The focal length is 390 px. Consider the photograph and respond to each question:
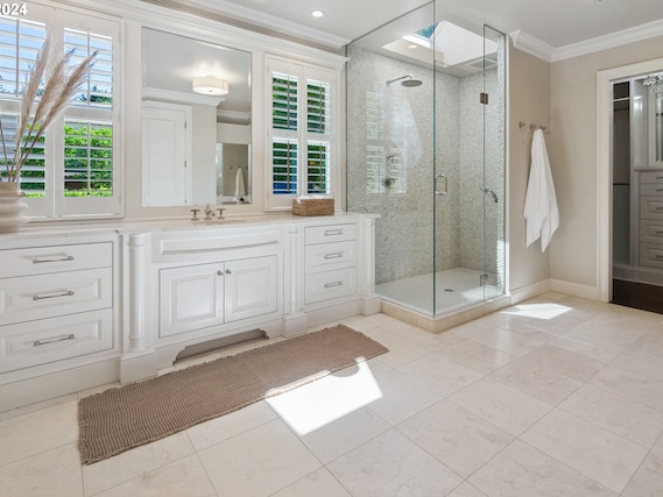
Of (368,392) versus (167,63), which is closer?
(368,392)

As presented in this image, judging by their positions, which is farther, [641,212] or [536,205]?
[641,212]

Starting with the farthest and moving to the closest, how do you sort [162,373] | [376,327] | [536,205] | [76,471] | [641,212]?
[641,212]
[536,205]
[376,327]
[162,373]
[76,471]

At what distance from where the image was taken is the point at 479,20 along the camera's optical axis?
3.26m

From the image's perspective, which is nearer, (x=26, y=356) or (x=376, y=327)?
(x=26, y=356)

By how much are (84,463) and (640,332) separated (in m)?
3.71

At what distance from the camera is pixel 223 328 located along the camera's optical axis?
8.85 feet

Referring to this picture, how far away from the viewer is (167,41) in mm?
2773

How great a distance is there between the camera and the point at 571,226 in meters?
4.02

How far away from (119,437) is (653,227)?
18.7ft

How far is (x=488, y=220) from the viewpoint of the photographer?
377 cm

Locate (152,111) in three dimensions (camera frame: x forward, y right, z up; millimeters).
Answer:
(2722, -1238, 951)

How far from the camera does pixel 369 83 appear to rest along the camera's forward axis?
3.65 meters

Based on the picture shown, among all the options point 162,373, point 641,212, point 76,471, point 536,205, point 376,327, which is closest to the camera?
point 76,471

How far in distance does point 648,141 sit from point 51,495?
621 centimetres

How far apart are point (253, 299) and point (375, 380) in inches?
42.3

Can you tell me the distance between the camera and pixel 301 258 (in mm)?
3069

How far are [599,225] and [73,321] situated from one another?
4445 mm

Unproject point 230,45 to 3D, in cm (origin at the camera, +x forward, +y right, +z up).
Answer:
(303, -78, 157)

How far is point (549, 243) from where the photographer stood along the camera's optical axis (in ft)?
13.8

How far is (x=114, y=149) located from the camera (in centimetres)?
259

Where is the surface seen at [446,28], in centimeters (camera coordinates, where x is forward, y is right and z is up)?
(324, 98, 187)

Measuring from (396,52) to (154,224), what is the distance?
2536 millimetres
